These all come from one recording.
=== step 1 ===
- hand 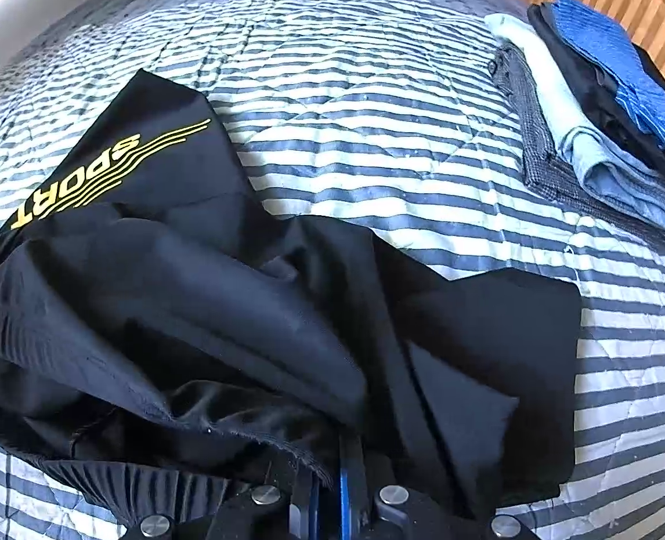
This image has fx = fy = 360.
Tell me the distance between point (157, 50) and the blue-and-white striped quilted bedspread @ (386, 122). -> Around 0.315 metres
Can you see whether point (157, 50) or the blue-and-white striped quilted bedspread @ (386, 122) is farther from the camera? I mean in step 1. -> Point (157, 50)
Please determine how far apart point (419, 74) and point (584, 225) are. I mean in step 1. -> Around 0.200 metres
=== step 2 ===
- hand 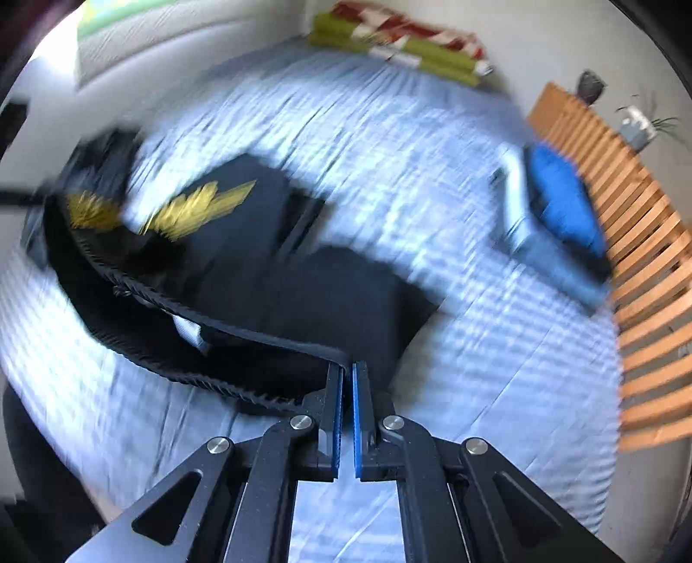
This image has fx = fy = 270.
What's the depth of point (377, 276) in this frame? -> Around 0.275 metres
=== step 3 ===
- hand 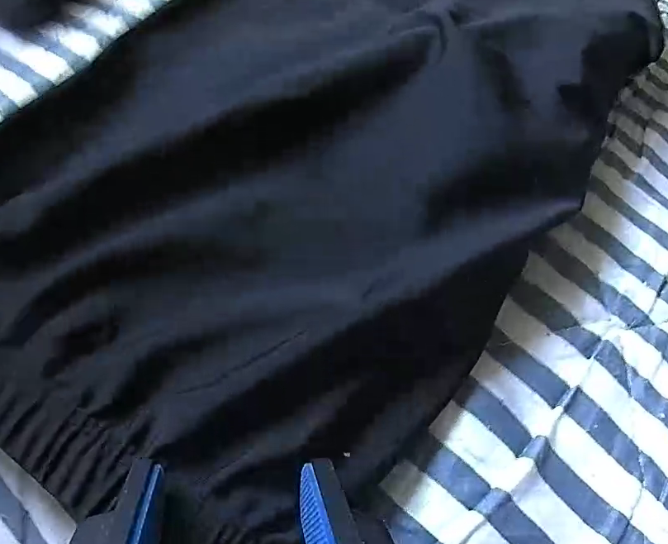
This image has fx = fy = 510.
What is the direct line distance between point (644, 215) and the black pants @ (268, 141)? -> Around 0.154 metres
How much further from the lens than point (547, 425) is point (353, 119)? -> Around 0.044 metres
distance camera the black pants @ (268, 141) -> Around 0.187 metres
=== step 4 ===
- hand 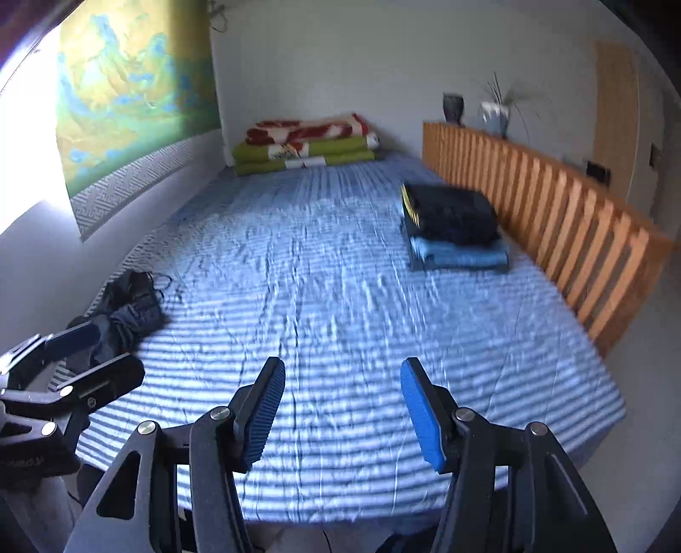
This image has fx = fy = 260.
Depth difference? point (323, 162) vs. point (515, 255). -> Around 0.823 metres
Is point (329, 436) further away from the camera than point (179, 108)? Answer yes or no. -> No
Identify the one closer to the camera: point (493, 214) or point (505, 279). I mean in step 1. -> Point (505, 279)
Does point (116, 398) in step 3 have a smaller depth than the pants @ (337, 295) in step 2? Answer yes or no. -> Yes
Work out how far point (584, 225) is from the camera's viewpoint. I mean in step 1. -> Around 0.223 metres
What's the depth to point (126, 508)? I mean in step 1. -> Around 0.105 metres
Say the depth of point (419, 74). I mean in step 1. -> Around 0.302 metres
